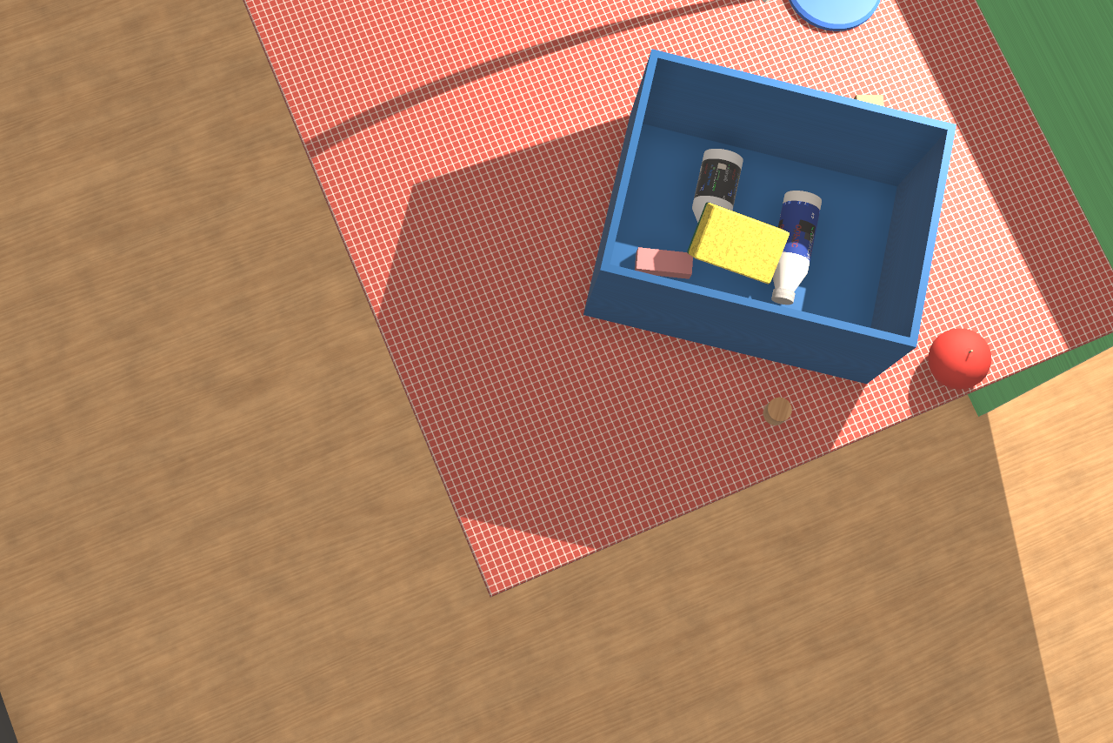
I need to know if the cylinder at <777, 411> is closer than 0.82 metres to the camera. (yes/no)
no
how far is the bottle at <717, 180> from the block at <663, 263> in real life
0.13 metres
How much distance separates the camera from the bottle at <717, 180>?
2.06 metres
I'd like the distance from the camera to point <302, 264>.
2.84 metres
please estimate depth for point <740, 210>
2.11 metres
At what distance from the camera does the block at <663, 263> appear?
2.06 metres
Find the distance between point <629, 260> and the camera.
2.08 metres
